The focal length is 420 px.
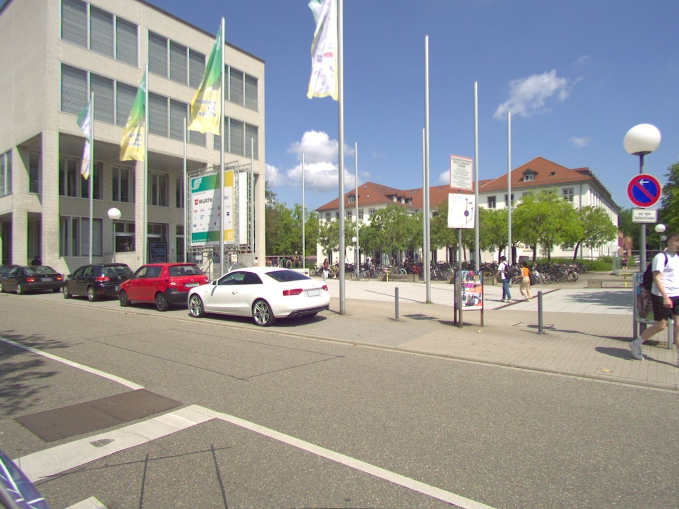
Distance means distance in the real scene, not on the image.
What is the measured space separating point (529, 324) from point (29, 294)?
921 inches

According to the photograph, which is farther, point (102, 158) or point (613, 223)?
point (613, 223)

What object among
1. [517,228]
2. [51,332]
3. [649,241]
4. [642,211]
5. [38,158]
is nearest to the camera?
[642,211]

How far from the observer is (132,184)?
111 ft

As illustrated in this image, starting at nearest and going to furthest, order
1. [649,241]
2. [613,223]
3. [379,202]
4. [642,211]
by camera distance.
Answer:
[642,211] → [613,223] → [649,241] → [379,202]

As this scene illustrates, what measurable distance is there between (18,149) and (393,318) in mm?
29530

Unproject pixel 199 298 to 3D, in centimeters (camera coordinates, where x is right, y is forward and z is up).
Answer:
(-390, 1175, -120)

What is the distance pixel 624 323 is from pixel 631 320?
0.98 m

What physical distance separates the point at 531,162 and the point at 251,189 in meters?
57.4

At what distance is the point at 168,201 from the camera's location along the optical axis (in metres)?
36.4

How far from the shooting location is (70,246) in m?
30.2

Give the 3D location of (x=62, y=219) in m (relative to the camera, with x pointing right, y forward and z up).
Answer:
(-20.20, 30.71, 2.47)

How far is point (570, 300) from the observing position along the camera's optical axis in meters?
16.5

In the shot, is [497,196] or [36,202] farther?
[497,196]

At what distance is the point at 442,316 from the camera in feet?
38.0

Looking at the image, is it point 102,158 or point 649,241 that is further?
point 649,241

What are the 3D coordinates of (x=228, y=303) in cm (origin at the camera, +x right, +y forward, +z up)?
(-287, 1086, -122)

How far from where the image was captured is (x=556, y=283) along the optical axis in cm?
2688

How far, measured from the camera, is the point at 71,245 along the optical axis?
3033 cm

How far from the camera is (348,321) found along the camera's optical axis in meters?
10.4

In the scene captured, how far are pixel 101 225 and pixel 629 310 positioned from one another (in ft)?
109

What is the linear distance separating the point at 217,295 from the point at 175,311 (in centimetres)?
281

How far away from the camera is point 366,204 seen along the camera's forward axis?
7520 centimetres
